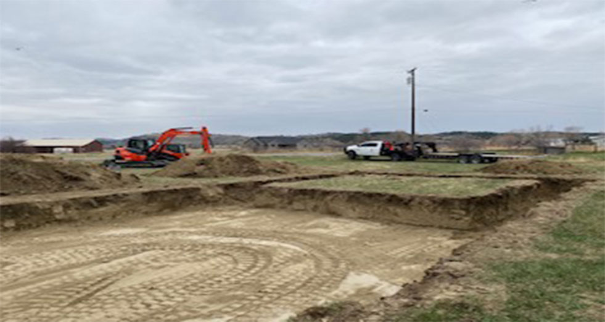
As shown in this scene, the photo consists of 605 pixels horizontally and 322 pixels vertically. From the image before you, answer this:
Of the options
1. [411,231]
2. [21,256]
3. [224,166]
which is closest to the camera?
[21,256]

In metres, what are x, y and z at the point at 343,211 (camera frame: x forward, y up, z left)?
(12.20, -1.30, -1.05)

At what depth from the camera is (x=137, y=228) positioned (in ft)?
34.5

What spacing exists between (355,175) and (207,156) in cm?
667

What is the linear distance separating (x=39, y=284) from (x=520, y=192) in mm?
11283

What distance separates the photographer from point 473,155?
26.4 m

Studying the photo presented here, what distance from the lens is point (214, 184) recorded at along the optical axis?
591 inches

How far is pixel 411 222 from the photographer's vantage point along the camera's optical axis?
1101 centimetres

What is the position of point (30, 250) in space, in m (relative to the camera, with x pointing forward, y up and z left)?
(8.29, -1.57, 4.77)

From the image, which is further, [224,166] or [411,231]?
[224,166]

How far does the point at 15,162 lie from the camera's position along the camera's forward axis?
1355cm

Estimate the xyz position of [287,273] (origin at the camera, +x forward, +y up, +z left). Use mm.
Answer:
(6688, -1592, 209)

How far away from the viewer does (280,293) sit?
5762 millimetres

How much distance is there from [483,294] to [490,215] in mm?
6889

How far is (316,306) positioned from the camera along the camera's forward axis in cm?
495

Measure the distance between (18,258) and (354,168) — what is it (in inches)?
704

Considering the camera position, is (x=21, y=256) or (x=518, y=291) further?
(x=21, y=256)

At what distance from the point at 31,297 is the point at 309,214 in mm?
7560

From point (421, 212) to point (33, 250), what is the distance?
26.1ft

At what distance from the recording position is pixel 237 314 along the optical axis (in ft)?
16.6

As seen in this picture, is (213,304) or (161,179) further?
(161,179)

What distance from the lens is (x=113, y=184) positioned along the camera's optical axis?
14.5 m

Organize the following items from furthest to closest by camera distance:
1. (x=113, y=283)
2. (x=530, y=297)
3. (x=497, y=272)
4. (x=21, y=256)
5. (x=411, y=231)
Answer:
(x=411, y=231) → (x=21, y=256) → (x=113, y=283) → (x=497, y=272) → (x=530, y=297)
